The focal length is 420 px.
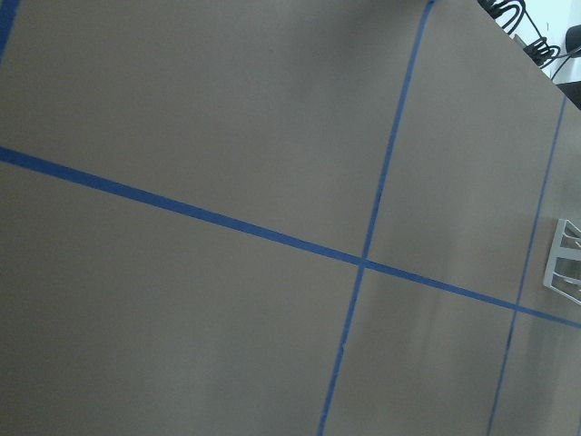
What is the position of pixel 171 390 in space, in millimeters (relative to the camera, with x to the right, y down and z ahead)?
(-111, 158, 392)

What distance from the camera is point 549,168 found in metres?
0.76

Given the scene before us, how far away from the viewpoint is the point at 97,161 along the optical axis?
340 millimetres

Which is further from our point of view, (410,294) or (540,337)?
(540,337)

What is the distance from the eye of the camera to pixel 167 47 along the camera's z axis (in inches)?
14.24

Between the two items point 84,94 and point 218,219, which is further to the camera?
point 218,219

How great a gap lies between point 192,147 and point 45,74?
12.4 cm

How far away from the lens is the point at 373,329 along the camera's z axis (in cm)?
54.0

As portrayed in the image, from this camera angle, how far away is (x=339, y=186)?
1.593 feet

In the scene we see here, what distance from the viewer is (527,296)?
2.493 feet

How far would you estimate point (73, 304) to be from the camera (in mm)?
340

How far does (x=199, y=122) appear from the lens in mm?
384

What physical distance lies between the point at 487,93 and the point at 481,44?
2.72 inches

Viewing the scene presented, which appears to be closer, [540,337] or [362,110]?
[362,110]

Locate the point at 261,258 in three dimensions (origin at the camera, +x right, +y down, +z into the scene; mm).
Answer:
(-30, 39, 436)

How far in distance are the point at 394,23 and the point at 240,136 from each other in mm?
255

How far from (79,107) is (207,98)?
108mm

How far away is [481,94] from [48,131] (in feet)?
1.87

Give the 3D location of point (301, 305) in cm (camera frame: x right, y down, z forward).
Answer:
(1.2, 9.5, 47.1)

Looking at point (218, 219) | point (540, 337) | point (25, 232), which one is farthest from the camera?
point (540, 337)

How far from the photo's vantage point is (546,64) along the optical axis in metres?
0.80

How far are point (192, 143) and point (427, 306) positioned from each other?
0.40 m

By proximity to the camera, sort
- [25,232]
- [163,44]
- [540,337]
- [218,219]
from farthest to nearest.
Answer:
[540,337], [218,219], [163,44], [25,232]
